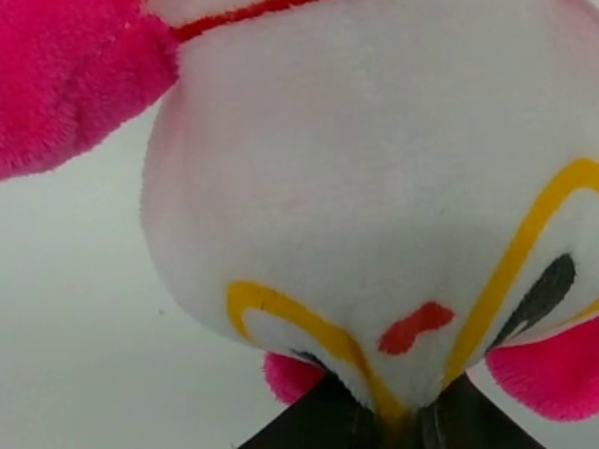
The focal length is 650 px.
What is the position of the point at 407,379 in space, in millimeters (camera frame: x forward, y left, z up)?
(92, -16, -23)

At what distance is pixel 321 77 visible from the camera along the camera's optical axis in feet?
0.28

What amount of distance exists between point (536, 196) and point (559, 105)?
0.043ft

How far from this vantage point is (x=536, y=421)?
279mm

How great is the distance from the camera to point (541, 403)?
0.448ft

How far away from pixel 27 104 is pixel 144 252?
0.795 feet

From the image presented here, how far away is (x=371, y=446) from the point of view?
0.10m

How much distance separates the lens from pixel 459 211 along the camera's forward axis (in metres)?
0.09

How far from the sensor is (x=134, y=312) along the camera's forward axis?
33.8 centimetres

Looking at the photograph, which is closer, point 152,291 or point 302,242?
point 302,242

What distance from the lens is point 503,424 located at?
8.5 centimetres

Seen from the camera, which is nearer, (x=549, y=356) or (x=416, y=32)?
(x=416, y=32)

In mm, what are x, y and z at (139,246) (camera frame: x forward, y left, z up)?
(328, 76, -11)

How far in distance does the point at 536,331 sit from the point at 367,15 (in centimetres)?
6.1

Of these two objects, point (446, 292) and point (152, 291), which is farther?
point (152, 291)

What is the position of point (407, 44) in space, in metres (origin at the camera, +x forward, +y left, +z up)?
(0.084, -0.014, 0.023)

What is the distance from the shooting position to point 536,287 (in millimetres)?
97

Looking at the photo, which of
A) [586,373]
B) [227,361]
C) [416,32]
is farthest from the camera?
[227,361]

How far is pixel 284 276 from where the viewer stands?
9.2 centimetres

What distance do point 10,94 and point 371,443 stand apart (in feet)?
0.23

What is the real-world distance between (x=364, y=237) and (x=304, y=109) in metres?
0.02

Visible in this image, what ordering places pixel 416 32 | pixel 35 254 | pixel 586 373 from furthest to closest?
pixel 35 254, pixel 586 373, pixel 416 32

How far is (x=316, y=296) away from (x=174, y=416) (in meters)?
0.28
